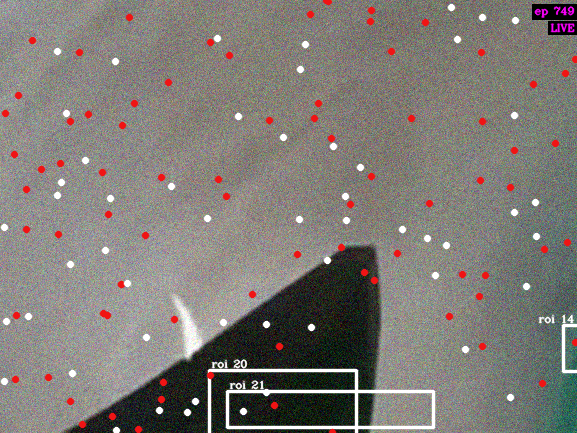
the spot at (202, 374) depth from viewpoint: 8 centimetres.
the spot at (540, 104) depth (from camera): 12 centimetres.
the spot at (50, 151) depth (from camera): 12 centimetres.
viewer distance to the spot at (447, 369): 13 centimetres.
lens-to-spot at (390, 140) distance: 12 centimetres.
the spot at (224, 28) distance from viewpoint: 12 centimetres.
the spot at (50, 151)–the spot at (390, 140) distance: 5 centimetres.
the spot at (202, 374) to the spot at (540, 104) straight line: 7 centimetres.
